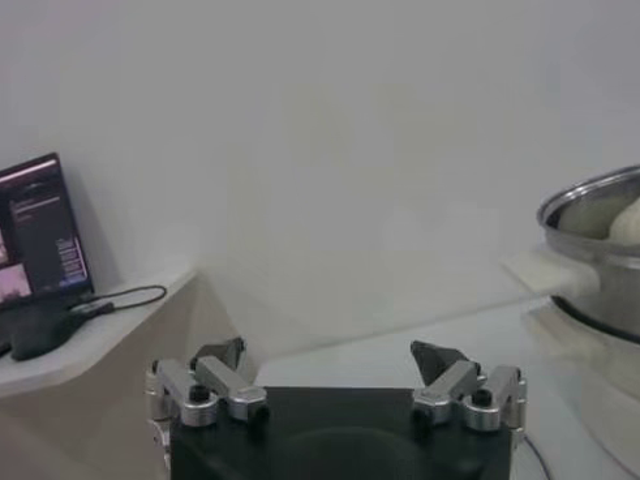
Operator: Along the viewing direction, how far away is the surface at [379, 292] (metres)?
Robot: 0.737
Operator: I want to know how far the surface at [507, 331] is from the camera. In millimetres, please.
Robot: 636
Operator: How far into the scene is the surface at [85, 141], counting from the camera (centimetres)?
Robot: 73.2
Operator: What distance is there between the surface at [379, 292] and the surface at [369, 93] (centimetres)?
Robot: 32.7
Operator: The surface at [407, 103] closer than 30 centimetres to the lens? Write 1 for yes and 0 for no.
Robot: 0
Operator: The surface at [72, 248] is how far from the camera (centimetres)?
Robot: 73.1
